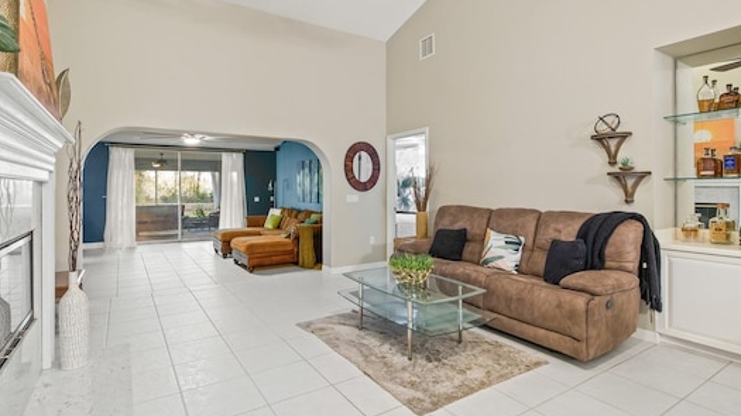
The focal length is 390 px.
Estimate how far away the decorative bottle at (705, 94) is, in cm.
324.8
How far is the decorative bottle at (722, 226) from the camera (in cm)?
307.3
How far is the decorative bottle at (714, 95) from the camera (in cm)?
322.0
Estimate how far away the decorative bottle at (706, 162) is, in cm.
318.9
